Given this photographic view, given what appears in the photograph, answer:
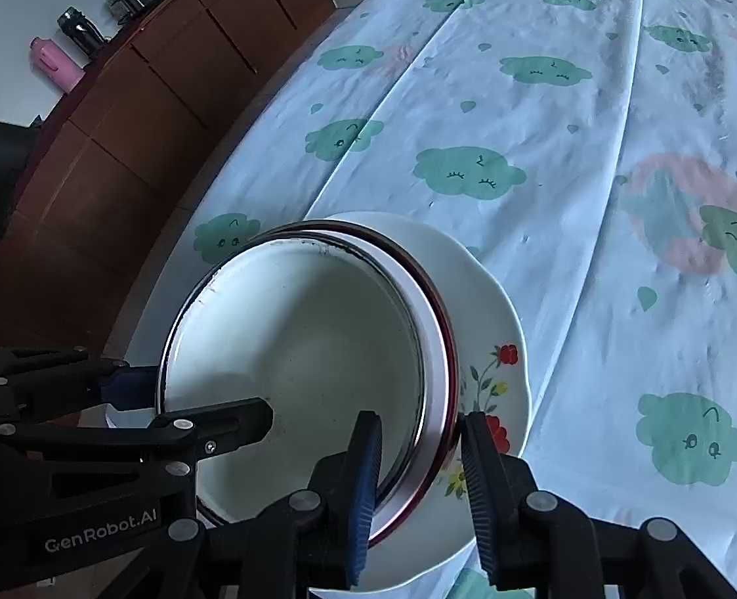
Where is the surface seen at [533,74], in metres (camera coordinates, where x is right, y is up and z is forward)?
(0.120, 0.175, 0.256)

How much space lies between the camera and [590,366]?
17.1cm

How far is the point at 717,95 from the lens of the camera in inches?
7.53

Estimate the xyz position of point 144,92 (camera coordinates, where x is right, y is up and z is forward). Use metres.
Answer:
(-0.999, 0.899, 1.392)

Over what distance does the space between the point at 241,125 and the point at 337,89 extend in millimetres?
1777

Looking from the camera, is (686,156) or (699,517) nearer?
(699,517)

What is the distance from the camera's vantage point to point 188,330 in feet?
0.494

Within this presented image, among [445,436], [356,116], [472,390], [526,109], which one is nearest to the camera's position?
[445,436]

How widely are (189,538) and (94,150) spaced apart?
180.1 cm

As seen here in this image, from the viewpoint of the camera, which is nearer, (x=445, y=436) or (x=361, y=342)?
(x=445, y=436)

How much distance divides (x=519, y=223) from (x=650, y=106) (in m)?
0.147

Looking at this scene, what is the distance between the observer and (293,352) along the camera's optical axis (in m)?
0.174

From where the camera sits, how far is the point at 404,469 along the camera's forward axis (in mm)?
103

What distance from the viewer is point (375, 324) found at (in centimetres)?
15.3

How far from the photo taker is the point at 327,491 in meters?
0.085

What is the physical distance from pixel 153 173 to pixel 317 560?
192.4 centimetres

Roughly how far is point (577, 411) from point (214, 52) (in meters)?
2.079

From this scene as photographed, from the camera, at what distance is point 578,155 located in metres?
0.215

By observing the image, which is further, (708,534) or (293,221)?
(293,221)

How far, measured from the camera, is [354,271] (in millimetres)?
139

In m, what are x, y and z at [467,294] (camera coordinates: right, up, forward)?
(0.042, 0.002, 0.168)

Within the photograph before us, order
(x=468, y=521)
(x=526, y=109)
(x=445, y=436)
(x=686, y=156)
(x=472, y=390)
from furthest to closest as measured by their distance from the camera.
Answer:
(x=526, y=109) > (x=686, y=156) > (x=472, y=390) > (x=468, y=521) > (x=445, y=436)

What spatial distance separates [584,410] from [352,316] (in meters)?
0.116
